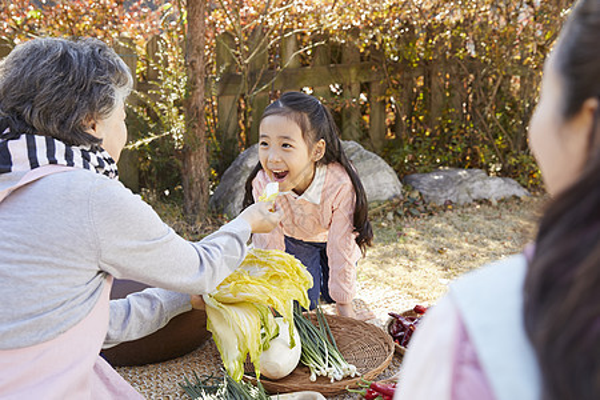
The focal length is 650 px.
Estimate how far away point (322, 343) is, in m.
2.682
